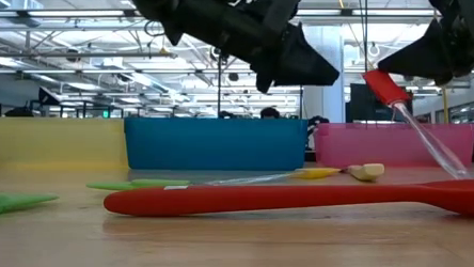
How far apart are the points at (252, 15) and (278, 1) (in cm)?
8.2
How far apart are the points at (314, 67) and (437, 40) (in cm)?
13.7
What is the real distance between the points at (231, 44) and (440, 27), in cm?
23.6
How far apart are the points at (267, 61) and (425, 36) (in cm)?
18.6
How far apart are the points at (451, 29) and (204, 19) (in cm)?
27.5
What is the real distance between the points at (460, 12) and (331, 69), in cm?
15.3
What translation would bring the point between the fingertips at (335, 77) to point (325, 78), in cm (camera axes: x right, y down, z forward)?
-1.2, 0.1, 0.8
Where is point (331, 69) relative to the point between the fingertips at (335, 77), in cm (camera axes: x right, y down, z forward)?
-0.7, -0.8, -1.4
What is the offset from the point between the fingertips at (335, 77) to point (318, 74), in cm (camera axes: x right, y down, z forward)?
-2.3, -0.2, -1.8
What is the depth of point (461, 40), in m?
0.372
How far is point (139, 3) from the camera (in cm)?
40.5
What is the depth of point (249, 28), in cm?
41.0
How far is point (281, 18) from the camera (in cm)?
34.4
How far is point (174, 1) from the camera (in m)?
0.434
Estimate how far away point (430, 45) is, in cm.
39.2
